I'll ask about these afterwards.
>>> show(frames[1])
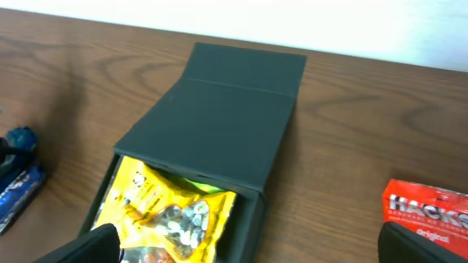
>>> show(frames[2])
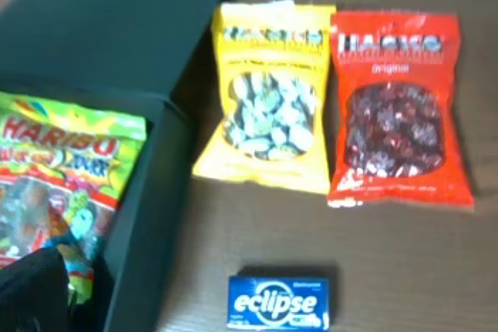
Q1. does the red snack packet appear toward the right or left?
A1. Right

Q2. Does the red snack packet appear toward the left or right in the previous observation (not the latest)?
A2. Right

